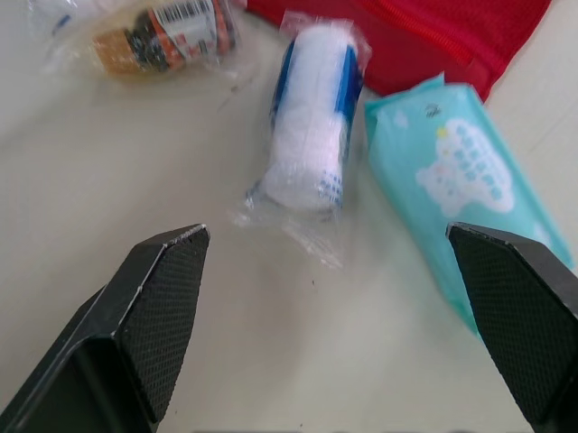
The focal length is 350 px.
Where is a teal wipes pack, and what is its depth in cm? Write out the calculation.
Pixel: (479, 180)
Edge pixels: (407, 226), (515, 161)
Apparent span = sqrt((515 - 407)^2 + (226 - 161)^2) = 126 px
True span ≈ 5.0 cm
Depth = focal length * true span / apparent span = 350 * 5.0 / 126 = 13.9 cm
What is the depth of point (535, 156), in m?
0.164
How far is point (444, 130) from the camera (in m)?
0.142
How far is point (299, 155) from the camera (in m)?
0.139
